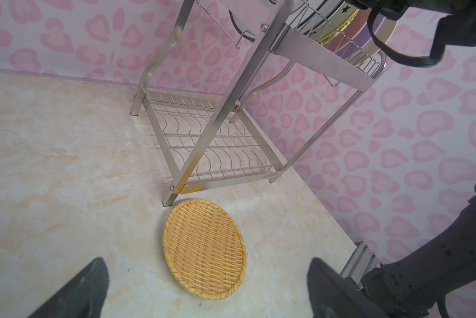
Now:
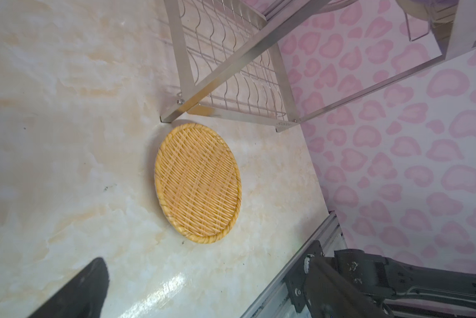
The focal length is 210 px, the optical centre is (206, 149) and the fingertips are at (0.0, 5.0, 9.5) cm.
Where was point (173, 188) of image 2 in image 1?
[181, 256]
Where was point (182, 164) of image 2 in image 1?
[186, 235]
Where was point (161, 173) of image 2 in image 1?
[169, 246]
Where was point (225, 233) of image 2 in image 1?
[237, 286]
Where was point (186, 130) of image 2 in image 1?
[183, 206]
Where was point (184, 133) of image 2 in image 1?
[182, 209]
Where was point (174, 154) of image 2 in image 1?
[178, 228]
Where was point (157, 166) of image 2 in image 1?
[164, 241]
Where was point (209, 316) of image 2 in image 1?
out of view
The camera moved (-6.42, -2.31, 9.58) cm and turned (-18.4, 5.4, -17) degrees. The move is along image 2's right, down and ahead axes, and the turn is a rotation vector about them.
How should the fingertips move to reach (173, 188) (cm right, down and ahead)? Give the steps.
In image 1: (181, 256)
Lens distortion: small, but non-square pixels can throw off triangulation
Estimated depth ≈ 30.0 cm
Right of the camera ≈ -4.7 cm
Down from the camera ≈ 5.2 cm
Offset = (right, down, depth) - fingertips = (-4.7, 5.2, 30.0) - (0.0, 5.0, 9.5) = (-4.7, 0.2, 20.5) cm
Between the fingers? no
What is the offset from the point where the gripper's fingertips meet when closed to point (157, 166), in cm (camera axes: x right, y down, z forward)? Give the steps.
In image 1: (164, 241)
Lens distortion: small, but non-square pixels can throw off triangulation
Estimated depth ≈ 28.2 cm
Right of the camera ≈ -6.6 cm
Down from the camera ≈ 2.1 cm
Offset = (right, down, depth) - fingertips = (-6.6, 2.1, 28.2) - (0.0, 5.0, 9.5) = (-6.6, -2.9, 18.7) cm
Between the fingers? no
